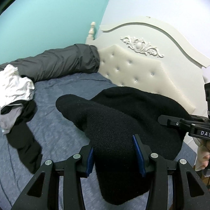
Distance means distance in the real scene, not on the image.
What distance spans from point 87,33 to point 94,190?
4.554 feet

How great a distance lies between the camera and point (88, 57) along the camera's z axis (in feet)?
2.801

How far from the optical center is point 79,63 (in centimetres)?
84.6

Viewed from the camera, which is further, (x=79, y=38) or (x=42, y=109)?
(x=79, y=38)

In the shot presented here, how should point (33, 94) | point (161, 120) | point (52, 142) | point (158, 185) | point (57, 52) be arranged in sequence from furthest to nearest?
point (57, 52), point (33, 94), point (52, 142), point (161, 120), point (158, 185)

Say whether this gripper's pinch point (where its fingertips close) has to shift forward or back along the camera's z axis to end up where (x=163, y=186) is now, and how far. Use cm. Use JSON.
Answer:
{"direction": "back", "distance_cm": 9.2}

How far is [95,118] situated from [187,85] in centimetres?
57.2

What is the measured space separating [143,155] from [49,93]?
0.729 metres

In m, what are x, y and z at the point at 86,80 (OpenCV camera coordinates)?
(-0.159, -0.210, 0.853)

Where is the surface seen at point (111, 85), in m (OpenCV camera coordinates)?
(0.055, -0.164, 0.835)

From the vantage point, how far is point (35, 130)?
40.8 centimetres

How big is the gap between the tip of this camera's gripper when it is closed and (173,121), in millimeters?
100

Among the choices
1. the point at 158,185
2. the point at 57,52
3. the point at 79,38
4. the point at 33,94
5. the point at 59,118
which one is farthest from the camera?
the point at 79,38

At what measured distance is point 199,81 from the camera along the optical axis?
0.353m

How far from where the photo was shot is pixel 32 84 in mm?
602

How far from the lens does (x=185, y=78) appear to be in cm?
42.0

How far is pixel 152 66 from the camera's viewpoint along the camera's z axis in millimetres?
560

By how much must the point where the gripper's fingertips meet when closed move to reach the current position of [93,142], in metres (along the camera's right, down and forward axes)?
(-0.026, -0.001, -0.024)

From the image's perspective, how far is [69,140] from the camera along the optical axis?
41.8 cm

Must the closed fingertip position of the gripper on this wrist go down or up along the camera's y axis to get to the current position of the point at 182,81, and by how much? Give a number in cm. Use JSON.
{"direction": "up", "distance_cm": 18.6}

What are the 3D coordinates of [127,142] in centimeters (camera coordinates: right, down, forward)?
(2.4, 4.1, 10.3)

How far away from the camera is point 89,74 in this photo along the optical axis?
92.6cm

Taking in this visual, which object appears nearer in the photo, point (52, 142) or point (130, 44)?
point (52, 142)

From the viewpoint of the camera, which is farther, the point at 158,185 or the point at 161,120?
the point at 161,120

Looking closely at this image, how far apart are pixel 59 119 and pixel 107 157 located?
47.2 cm

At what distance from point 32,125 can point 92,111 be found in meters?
0.467

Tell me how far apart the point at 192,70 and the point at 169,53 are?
0.176m
